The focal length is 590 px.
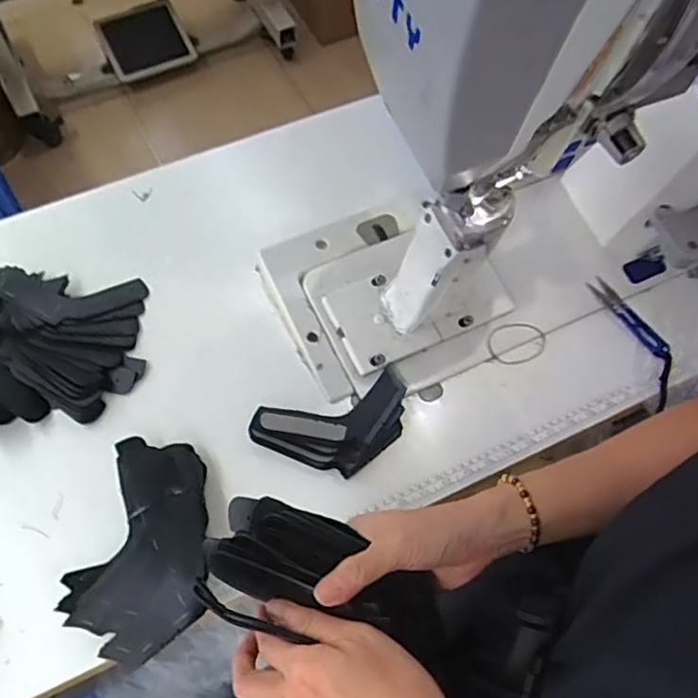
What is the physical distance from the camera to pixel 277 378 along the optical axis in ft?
2.218

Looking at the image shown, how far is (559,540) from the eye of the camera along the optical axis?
1.257ft

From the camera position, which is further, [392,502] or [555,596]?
[392,502]

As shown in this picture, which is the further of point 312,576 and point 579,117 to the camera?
point 579,117

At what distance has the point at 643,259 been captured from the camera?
77.1cm

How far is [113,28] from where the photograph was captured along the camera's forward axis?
2.502m

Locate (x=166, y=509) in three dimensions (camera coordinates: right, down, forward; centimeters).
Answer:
(-17.3, 15.3, 54.0)

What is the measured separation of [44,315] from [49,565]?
27.3 centimetres

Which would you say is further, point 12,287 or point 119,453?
point 12,287

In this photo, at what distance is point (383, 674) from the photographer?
295mm

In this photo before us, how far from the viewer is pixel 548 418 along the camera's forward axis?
2.176ft

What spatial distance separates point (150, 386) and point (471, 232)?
378mm

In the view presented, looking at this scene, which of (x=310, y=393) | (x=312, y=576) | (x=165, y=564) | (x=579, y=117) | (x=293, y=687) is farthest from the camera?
(x=310, y=393)

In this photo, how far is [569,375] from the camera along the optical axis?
0.694m

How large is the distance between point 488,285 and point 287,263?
24.2 cm

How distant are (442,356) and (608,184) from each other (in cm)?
24.4

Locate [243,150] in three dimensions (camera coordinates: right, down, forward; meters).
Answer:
(-0.150, -0.275, 0.873)

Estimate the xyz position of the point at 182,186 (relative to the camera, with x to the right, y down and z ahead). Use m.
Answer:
(-0.226, -0.216, 0.832)

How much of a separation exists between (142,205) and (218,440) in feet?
1.213

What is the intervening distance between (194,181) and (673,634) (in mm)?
782

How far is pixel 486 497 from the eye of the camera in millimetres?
373

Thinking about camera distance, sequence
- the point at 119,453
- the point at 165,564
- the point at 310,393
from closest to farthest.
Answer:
the point at 165,564, the point at 119,453, the point at 310,393

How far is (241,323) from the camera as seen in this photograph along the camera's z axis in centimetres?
71.8
